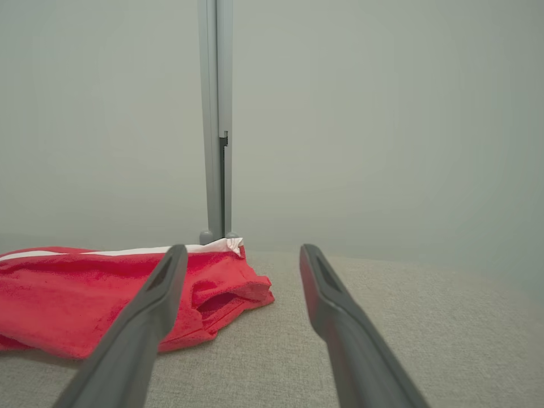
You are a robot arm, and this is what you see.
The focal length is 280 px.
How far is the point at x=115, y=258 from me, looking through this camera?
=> Its depth is about 27.4 centimetres.
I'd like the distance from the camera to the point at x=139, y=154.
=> Its depth is about 67.4 centimetres.
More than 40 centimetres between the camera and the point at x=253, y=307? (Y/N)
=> N.
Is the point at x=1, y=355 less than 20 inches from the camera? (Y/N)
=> Y.
